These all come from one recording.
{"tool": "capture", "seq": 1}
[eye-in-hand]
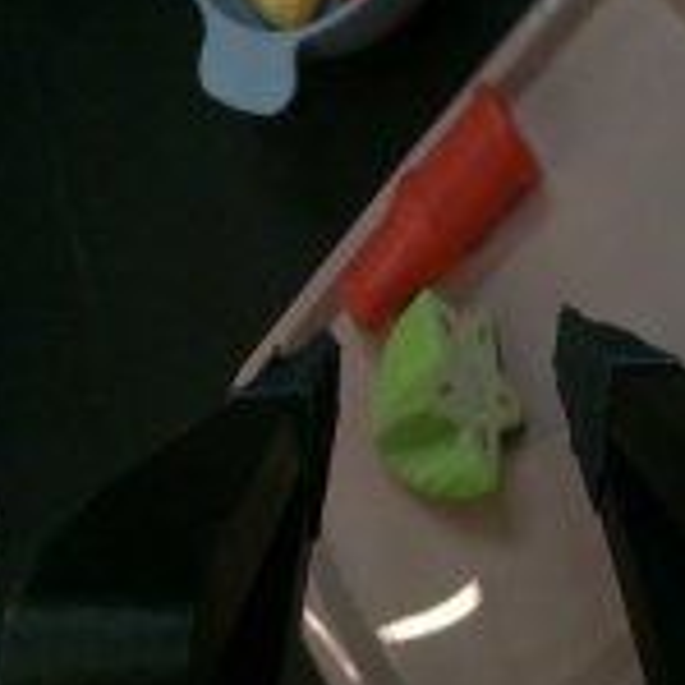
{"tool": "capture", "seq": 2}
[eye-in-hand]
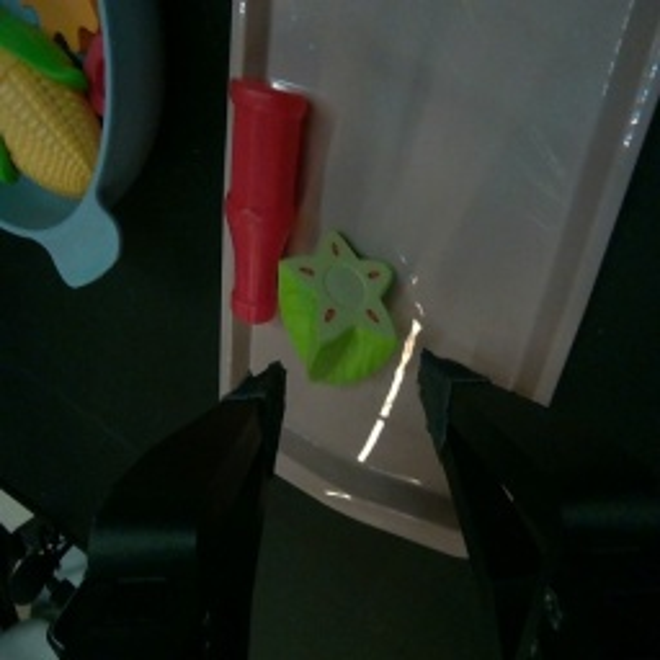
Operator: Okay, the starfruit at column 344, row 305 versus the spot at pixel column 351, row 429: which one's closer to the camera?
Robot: the starfruit at column 344, row 305
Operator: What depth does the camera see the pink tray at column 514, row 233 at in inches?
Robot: 6.0 in
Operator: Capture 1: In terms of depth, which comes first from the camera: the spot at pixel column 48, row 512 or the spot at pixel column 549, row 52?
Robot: the spot at pixel column 549, row 52
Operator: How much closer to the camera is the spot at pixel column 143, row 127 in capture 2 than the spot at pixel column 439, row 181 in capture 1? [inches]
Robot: 2.8 in
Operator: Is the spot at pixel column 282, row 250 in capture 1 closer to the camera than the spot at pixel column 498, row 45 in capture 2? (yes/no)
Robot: no
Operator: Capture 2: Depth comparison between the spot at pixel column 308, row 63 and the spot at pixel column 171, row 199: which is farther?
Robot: the spot at pixel column 171, row 199
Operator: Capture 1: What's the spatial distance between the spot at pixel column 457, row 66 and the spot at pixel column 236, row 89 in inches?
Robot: 3.1 in
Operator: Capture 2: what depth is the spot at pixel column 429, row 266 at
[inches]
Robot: 6.6 in
